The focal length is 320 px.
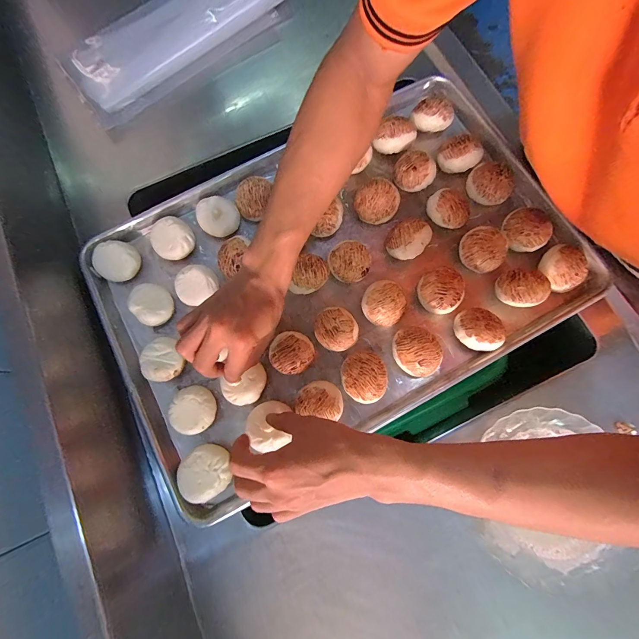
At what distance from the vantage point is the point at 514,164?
0.49m

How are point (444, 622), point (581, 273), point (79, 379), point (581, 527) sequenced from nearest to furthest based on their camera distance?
point (581, 527) < point (444, 622) < point (581, 273) < point (79, 379)

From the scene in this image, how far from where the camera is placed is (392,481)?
261 millimetres

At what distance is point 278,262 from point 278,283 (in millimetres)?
21

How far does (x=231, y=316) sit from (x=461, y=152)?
0.40 metres

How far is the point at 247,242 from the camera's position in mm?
422

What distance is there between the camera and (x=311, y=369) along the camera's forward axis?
417 millimetres

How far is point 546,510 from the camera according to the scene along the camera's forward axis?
23.7cm

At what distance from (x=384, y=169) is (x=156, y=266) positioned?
361 millimetres

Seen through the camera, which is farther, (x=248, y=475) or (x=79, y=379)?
(x=79, y=379)

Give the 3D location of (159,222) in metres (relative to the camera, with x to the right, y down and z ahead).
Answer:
(-0.218, -0.132, 0.440)

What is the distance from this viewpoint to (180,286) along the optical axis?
1.371ft

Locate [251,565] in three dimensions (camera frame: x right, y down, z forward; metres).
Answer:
(-0.080, 0.288, 0.376)

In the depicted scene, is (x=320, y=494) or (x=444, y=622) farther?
(x=444, y=622)

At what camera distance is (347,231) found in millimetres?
469

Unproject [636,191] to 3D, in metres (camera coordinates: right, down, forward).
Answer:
(0.231, -0.094, 0.235)

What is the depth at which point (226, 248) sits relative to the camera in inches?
16.59

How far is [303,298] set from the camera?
1.438 feet

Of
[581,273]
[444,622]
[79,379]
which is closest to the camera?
[444,622]

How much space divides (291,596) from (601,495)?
33.3 centimetres

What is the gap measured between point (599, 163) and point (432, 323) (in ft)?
0.75

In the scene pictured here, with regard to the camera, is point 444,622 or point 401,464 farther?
point 444,622

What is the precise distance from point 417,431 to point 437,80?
53.6cm
